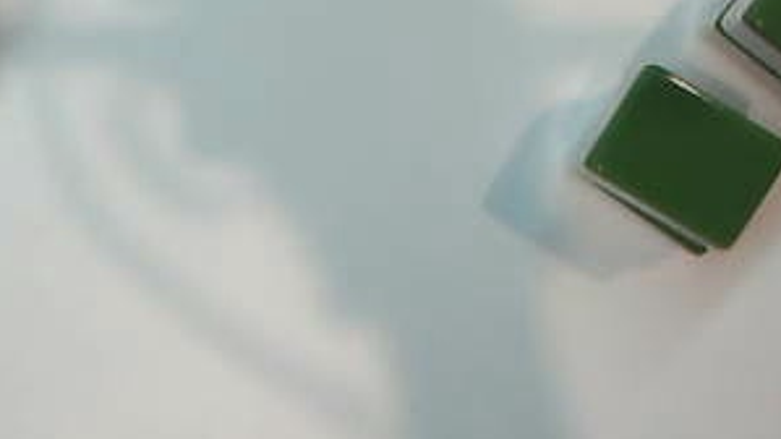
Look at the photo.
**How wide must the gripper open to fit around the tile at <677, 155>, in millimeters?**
I'd estimate 43 millimeters.

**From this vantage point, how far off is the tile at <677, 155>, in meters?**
Looks like 0.307 meters.

